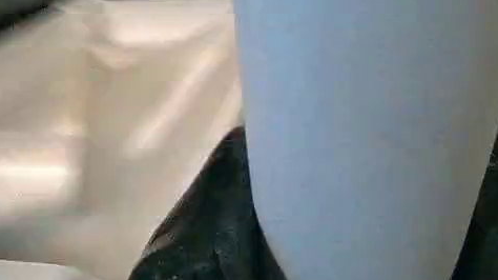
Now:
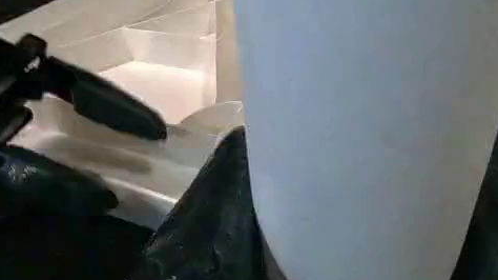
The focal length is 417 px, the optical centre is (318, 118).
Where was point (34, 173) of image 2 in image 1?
out of view
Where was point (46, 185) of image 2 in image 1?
out of view
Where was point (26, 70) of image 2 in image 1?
out of view
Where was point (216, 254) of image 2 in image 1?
on the gripper
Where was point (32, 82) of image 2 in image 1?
out of view
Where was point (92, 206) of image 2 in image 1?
out of view
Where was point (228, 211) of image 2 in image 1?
on the gripper
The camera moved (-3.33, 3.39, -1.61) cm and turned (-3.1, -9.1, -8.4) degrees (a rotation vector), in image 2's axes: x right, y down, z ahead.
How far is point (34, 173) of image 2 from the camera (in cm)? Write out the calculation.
Match in image 1: out of view, so can't triangulate
Estimated depth: about 19.7 cm
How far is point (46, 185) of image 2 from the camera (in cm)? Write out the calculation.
Match in image 1: out of view, so can't triangulate
Estimated depth: about 19.8 cm
